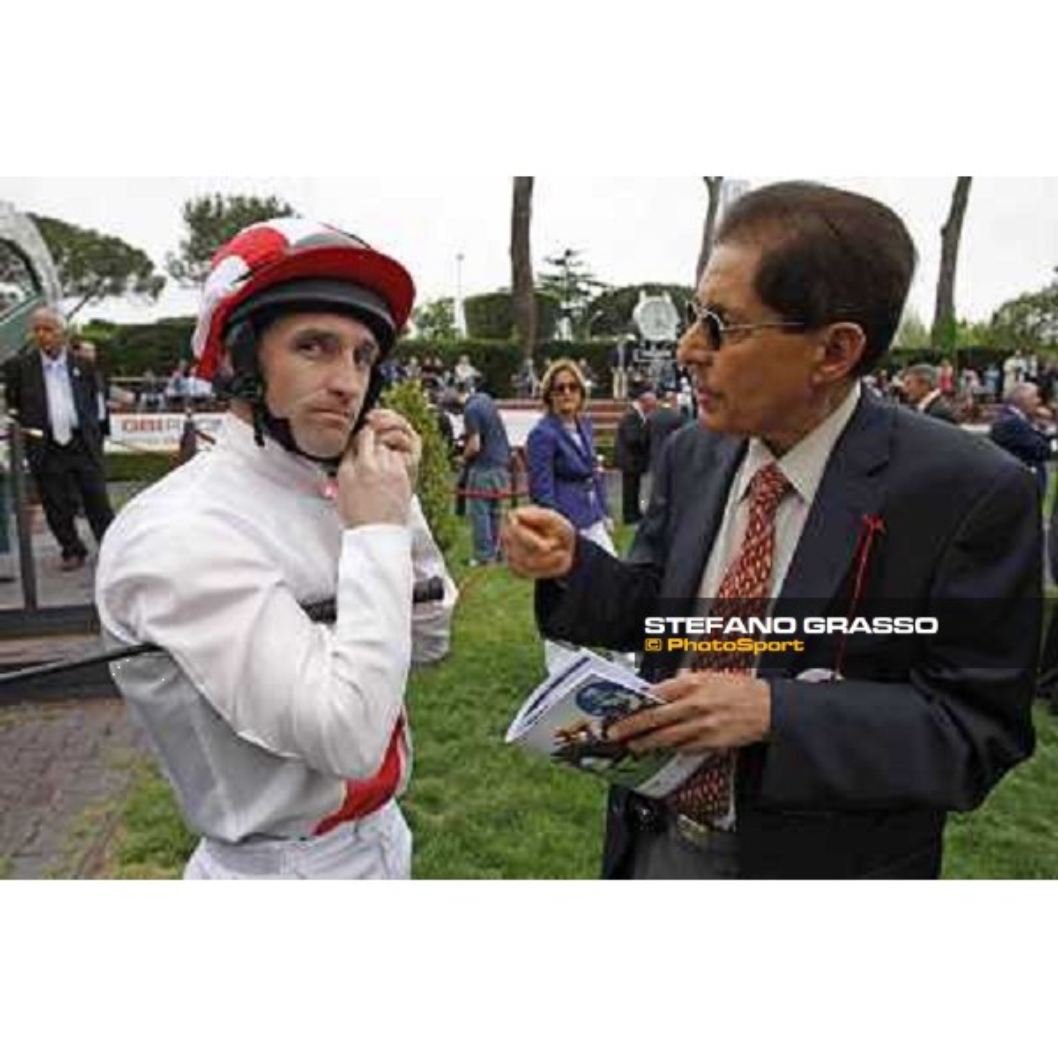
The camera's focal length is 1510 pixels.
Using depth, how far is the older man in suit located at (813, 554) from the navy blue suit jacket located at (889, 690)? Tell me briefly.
Straight line: 0.20 m.
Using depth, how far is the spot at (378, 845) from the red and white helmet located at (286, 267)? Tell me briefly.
Straight line: 0.82 m.
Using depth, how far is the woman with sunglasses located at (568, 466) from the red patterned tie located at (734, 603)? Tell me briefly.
Straight line: 2.64 m.
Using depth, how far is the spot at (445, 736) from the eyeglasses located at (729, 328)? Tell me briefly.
Straight line: 2.27 m.
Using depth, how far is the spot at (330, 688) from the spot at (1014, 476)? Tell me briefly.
Straight line: 0.87 m.
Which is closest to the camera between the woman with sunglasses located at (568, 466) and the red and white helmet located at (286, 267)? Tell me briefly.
Should be the red and white helmet.
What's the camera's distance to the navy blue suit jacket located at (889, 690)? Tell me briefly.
Approximately 1.88 m.
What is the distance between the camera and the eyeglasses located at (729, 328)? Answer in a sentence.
It's roughly 1.90 m from the lens.
